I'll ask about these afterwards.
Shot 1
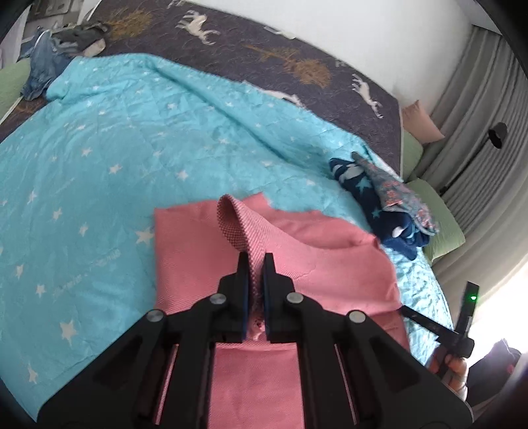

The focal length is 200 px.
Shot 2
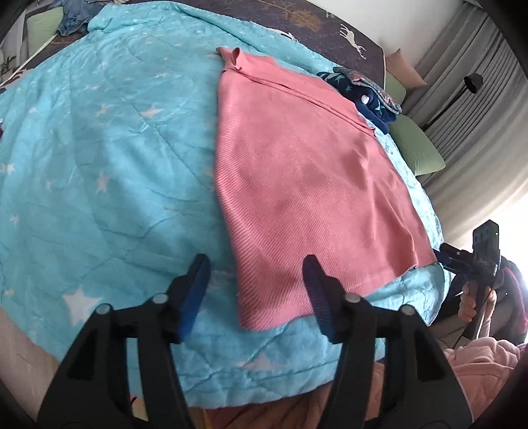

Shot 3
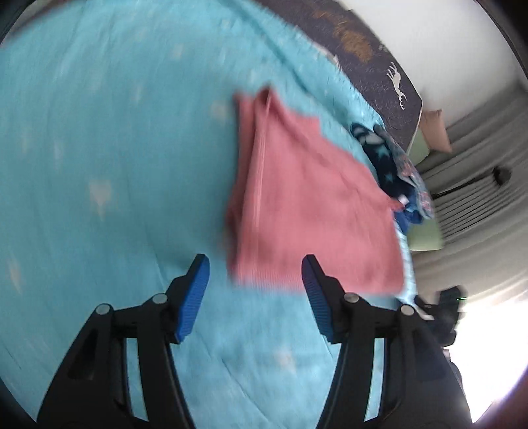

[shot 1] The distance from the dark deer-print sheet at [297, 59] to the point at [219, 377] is 44 in.
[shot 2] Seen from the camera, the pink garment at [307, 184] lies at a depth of 7 in.
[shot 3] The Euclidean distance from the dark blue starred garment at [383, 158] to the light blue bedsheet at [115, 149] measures 22 in.
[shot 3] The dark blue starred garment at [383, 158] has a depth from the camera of 18 in.
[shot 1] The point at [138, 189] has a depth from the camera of 10 in.
